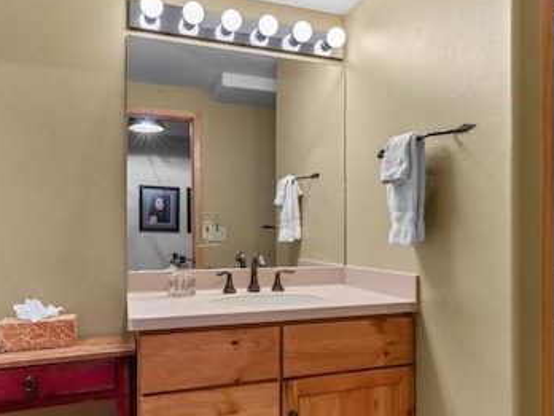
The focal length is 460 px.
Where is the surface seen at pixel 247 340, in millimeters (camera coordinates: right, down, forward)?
(-89, 412, 1388)

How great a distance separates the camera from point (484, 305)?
1284 mm

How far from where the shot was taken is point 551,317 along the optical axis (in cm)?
119

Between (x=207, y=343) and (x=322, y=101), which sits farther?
(x=322, y=101)

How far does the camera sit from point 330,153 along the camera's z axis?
216 cm

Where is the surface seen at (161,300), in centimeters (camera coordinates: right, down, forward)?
(-43, 35, 173)

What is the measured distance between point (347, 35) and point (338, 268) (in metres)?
1.08

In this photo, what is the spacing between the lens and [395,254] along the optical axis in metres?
1.74

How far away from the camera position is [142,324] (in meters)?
1.27

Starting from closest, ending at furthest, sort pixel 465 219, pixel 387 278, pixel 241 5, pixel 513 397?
pixel 513 397 → pixel 465 219 → pixel 387 278 → pixel 241 5

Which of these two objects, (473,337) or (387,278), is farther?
(387,278)

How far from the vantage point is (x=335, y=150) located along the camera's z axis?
2159 millimetres

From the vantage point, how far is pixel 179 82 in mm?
1988

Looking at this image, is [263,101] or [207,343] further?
[263,101]

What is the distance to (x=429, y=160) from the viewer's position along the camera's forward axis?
5.17 ft

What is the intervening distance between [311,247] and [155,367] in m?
1.01

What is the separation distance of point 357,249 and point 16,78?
1.49 meters

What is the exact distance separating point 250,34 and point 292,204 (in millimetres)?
766

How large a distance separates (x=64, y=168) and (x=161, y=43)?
64cm

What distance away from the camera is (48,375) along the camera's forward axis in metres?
1.45

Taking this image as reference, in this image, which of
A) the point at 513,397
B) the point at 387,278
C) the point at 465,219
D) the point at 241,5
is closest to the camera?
the point at 513,397

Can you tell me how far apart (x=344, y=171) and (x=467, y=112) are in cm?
78

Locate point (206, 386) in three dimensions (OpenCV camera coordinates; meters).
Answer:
(-0.21, 0.54, 1.34)
